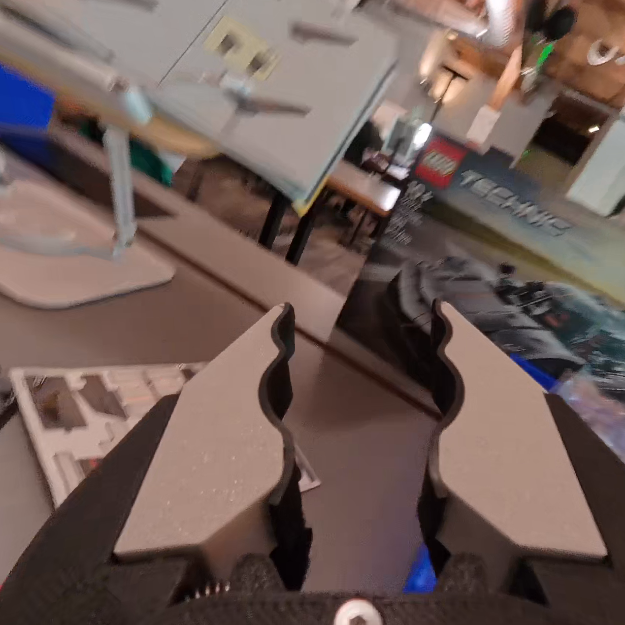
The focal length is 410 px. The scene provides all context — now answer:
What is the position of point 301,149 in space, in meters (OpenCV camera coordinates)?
(-0.003, -0.132, 0.353)

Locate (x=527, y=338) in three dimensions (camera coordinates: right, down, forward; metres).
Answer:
(0.238, 0.029, 0.417)

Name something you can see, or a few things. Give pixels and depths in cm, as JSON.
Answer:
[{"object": "sticker sheet", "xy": [86, 411], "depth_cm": 28.1}]

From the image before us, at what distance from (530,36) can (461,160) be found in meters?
6.059

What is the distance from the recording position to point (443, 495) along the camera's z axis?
6.6 cm

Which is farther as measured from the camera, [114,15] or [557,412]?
[114,15]

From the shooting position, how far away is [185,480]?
2.86 inches

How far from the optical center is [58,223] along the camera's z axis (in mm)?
478

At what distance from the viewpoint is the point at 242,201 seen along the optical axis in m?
3.779

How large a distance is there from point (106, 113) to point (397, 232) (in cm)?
29.2

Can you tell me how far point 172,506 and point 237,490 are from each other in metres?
0.010

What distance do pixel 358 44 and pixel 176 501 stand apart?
43.3cm

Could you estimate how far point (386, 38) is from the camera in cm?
40.4

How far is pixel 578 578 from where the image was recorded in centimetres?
5.1

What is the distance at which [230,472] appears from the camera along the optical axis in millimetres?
73

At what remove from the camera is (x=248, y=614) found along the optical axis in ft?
0.160
